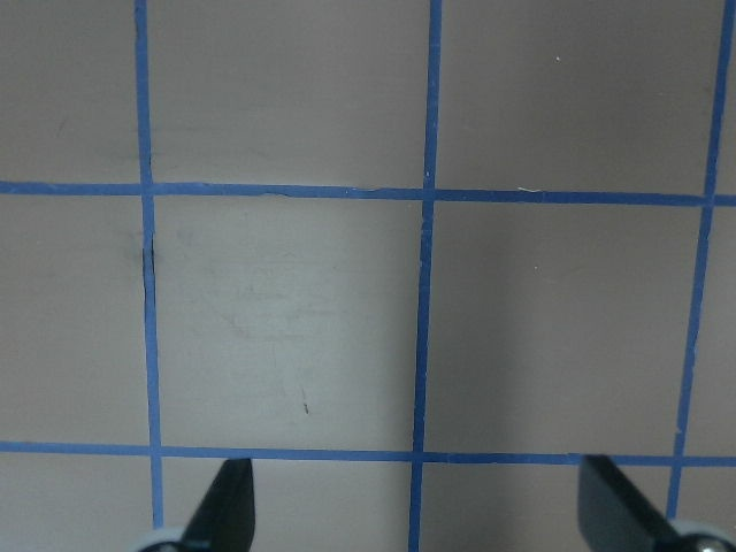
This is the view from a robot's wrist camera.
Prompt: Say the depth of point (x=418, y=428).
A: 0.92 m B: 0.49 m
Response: B

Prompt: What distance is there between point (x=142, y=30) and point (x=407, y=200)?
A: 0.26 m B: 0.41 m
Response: A

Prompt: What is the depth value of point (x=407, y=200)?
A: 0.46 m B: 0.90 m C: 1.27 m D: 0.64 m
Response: A

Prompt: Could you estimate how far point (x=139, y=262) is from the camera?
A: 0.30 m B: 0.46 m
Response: B

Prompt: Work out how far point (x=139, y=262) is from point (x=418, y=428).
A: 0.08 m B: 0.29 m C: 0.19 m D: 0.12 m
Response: B

